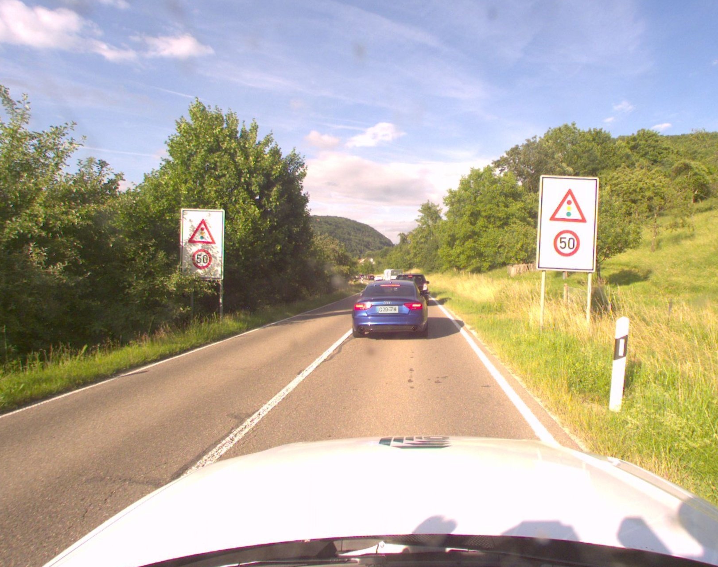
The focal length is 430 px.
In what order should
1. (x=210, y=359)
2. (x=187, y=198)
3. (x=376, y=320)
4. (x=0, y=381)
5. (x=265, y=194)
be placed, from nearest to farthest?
(x=0, y=381), (x=210, y=359), (x=376, y=320), (x=187, y=198), (x=265, y=194)

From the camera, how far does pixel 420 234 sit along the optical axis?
7765cm

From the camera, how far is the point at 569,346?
23.8ft

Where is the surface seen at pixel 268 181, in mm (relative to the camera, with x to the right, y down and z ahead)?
(-3813, -4399, 19282)

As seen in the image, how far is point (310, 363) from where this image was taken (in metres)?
7.57

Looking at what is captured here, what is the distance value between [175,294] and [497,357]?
336 inches

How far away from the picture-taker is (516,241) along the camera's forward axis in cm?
3512

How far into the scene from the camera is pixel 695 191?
127ft

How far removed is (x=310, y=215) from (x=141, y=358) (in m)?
14.1

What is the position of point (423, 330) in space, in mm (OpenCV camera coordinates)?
(1579, 1107, 10095)

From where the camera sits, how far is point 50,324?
37.2ft

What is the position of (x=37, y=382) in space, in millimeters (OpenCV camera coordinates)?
(-4314, 1329, 6466)

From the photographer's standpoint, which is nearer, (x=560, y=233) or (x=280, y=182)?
(x=560, y=233)

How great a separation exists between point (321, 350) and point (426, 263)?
211 ft

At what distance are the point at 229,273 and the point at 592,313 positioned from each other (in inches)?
468

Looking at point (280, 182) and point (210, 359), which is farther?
point (280, 182)

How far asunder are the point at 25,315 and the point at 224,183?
9361 millimetres

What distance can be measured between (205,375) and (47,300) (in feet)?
16.5

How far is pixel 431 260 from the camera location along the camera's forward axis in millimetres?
71347

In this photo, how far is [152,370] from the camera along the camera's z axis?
24.9 ft

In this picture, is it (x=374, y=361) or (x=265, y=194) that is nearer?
(x=374, y=361)

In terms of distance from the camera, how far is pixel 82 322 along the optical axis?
10.7m

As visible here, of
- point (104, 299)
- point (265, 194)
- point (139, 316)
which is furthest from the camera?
point (265, 194)
